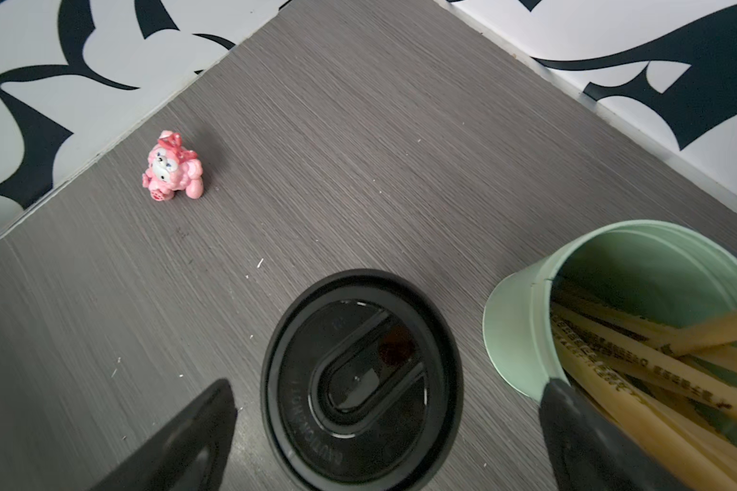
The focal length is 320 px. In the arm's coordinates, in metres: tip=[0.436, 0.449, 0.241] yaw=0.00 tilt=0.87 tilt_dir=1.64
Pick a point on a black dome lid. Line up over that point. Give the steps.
Black dome lid: at (361, 381)
Where the gripper would land: (402, 384)
Gap right in the image ≈ -0.017 m
Gap up in the image ≈ 0.001 m
Image right, in the arm's axes = (cos(yaw), sin(yaw)) = (cos(0.00), sin(0.00)) = (1.000, 0.000)
Image up, in the arm's axes = (-sin(yaw), cos(yaw)) = (0.000, 1.000)
Move = gap right × image right + gap up × image up = -0.017 × (1.000, 0.000) + 0.001 × (0.000, 1.000) = (-0.017, 0.001) m
New position = tip + move = (0.436, 0.449) + (-0.017, 0.001) = (0.419, 0.450) m
Length of the move = √((-0.017)² + 0.001²) = 0.017 m
Lined up before moving (within 0.02 m)? 0.017 < 0.02, so yes
